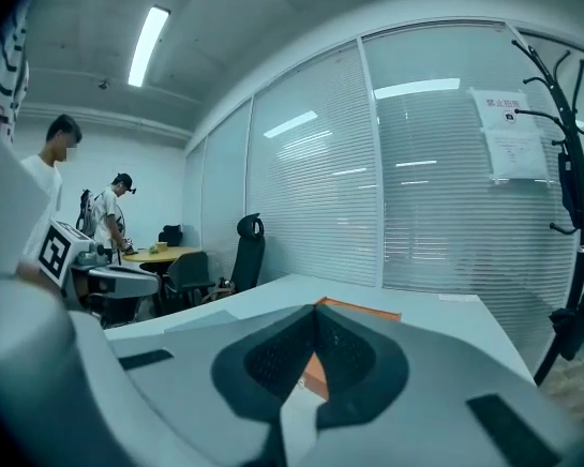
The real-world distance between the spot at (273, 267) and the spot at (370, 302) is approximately 77.7 cm.
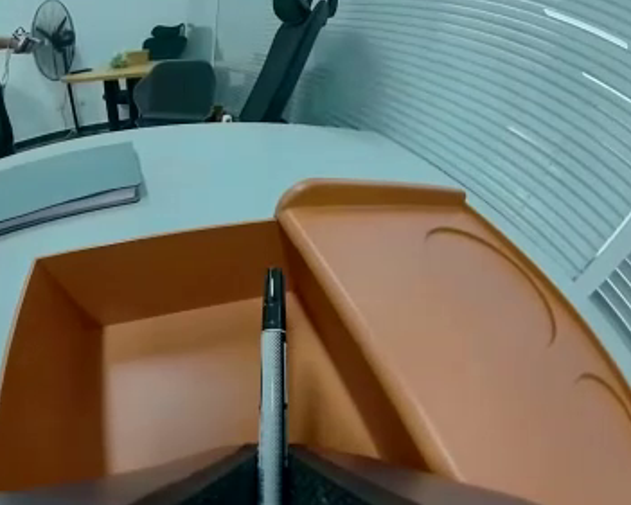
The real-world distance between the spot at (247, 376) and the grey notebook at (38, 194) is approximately 27.2 cm.
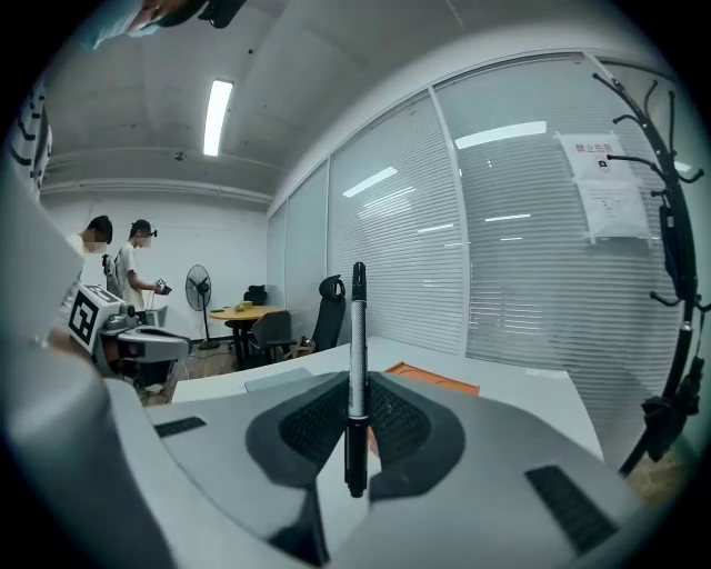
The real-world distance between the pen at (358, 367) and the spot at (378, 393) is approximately 2.0 cm.
